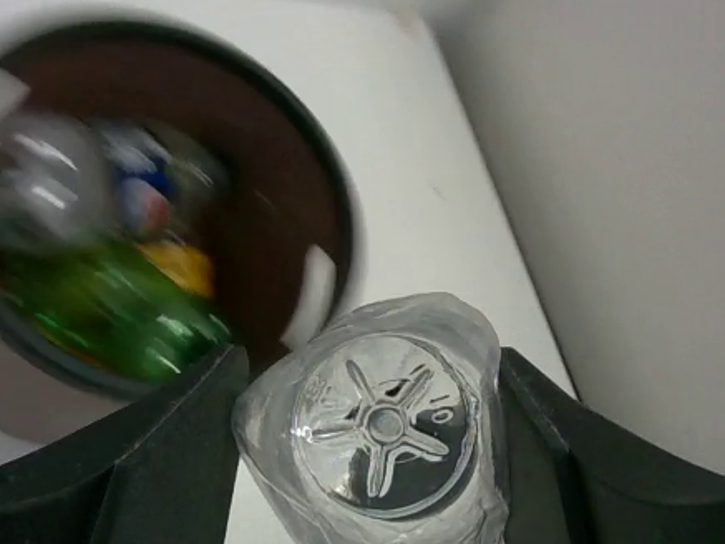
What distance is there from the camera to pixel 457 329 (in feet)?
0.443

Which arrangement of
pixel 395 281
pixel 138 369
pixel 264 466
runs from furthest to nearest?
pixel 395 281, pixel 138 369, pixel 264 466

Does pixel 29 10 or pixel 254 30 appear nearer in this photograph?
pixel 29 10

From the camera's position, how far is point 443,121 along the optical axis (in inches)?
32.33

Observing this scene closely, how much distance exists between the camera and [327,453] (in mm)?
125

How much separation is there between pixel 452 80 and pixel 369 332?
2.577 ft

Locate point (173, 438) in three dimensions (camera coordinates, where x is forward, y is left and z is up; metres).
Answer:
(0.100, 0.029, -0.026)

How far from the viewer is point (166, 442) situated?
97 mm

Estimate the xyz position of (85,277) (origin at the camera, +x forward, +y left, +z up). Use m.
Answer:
(0.319, 0.134, -0.003)

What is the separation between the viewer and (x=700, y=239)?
69.2 cm

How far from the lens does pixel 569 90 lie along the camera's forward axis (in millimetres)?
794

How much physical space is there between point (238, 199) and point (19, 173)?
0.466 feet

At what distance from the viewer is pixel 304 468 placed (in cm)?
12.5

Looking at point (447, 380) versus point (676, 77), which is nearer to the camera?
point (447, 380)

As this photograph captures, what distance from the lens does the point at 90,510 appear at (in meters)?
0.074

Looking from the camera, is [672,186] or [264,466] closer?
[264,466]

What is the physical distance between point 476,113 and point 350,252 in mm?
636

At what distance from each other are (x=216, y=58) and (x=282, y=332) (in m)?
0.147

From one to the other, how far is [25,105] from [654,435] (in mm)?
746

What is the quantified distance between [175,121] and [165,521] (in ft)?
1.027

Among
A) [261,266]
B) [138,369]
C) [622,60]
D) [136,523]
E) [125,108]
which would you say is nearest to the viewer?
[136,523]

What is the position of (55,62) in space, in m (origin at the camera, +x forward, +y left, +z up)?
(0.304, 0.141, 0.096)

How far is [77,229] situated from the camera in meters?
0.289
